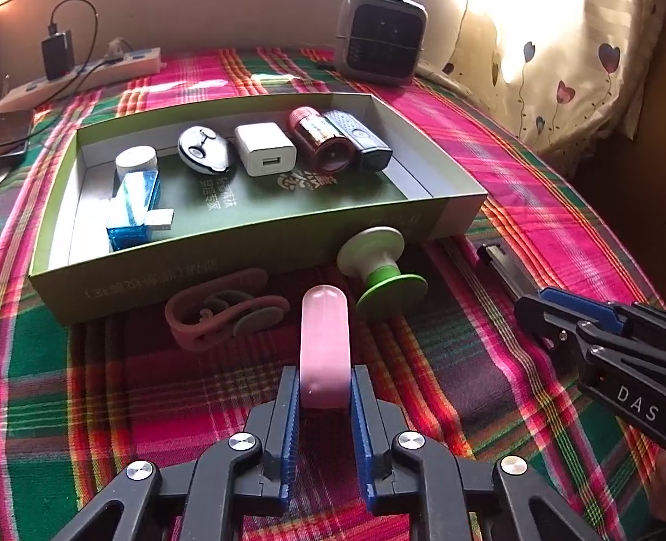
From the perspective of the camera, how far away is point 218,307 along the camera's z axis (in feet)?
0.427

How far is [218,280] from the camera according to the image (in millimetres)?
131

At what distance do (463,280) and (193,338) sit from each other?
0.146m

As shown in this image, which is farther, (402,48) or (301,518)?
(402,48)

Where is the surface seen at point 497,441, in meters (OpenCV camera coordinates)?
(0.074, 0.074, 0.122)

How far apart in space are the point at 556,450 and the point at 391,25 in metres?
0.462

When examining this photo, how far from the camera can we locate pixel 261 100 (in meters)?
0.225

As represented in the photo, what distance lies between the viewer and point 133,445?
0.312 feet

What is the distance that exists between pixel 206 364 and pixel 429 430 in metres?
0.094

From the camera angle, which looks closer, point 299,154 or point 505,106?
point 299,154

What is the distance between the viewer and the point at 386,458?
72 millimetres

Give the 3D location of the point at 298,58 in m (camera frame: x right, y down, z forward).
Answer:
(-0.050, -0.331, 0.449)

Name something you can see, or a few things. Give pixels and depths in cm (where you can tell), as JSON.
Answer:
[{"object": "blue USB stick", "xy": [133, 210], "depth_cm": 14.7}, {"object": "pink oblong case", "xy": [325, 340], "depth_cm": 11.6}, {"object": "white charger", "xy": [265, 147], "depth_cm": 19.6}, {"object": "pink rubber strap", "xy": [219, 316], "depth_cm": 12.0}, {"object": "plugged charger", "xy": [57, 55]}, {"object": "green shallow box", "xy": [234, 256], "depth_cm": 13.4}]

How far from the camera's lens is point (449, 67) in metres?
0.569

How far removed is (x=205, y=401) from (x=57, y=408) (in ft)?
0.221

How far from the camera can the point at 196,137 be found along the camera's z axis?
191 millimetres

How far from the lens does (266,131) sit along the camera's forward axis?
0.210 metres

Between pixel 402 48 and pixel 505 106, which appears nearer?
pixel 402 48
